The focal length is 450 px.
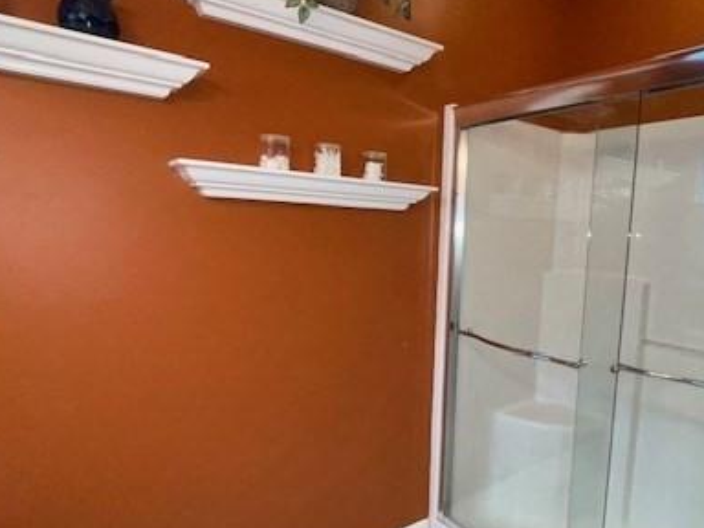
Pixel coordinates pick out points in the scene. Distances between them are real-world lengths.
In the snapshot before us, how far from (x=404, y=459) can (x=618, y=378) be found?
921 millimetres

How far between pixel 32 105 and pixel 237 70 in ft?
1.52

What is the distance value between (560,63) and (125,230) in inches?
73.6

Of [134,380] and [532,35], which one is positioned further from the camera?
[532,35]

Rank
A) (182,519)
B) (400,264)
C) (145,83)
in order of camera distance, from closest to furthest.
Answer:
(145,83)
(182,519)
(400,264)

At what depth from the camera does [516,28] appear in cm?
178

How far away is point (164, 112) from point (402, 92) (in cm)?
75

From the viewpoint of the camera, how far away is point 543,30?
73.5 inches

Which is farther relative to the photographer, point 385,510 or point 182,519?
point 385,510

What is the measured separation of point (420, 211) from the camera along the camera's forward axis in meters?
1.62

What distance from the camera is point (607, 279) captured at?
1.64m

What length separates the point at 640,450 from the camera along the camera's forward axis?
1.62m

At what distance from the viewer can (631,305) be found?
5.43 feet

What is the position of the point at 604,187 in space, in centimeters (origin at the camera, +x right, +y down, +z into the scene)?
(102, -30, 166)

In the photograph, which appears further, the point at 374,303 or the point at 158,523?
the point at 374,303

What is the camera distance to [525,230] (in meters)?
1.94

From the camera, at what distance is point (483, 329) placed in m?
1.84

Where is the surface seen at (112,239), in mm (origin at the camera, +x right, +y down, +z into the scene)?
(-556, -55, 1178)

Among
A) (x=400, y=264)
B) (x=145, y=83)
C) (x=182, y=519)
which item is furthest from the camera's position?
(x=400, y=264)

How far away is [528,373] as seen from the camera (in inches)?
78.5

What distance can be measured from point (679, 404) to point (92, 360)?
6.40 ft

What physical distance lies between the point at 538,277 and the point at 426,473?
1.00m

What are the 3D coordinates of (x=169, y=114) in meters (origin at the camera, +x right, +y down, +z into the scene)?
(-0.44, -0.37, 1.21)
